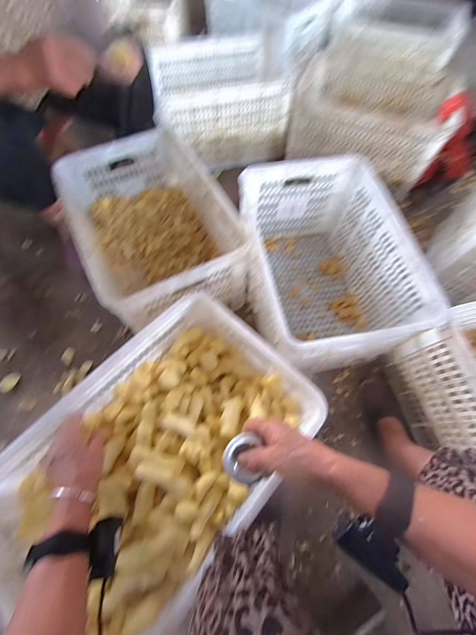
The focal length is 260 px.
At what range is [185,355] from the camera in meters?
0.612

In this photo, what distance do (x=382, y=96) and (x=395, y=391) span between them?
3.721 feet

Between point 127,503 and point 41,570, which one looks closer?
point 41,570

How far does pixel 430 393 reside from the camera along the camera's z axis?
2.064 ft

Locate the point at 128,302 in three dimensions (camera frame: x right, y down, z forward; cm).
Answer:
(-22.5, -3.1, 53.8)

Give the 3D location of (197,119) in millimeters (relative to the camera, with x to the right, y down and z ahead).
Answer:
(-145, -716, 945)

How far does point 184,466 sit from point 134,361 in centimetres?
22.2

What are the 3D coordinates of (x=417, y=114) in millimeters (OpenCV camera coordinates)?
(707, -800, 1031)

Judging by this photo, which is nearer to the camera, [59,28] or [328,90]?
[59,28]

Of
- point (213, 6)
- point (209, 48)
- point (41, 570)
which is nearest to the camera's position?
point (41, 570)

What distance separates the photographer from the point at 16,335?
79.6 cm

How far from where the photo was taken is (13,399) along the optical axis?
2.404 feet

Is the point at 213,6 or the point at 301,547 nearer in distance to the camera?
the point at 301,547

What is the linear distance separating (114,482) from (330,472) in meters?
0.369

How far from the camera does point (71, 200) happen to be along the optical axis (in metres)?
0.760

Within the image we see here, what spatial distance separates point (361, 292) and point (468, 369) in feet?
1.194

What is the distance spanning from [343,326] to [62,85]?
877 mm

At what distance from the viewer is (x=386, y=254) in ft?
2.249

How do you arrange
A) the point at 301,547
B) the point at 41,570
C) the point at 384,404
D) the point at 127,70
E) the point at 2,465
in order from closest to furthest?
the point at 41,570 → the point at 2,465 → the point at 127,70 → the point at 301,547 → the point at 384,404

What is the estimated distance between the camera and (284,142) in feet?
3.548

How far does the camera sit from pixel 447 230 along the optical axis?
0.864 metres

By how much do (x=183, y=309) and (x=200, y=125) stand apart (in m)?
0.801

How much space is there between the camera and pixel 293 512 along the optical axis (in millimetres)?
630
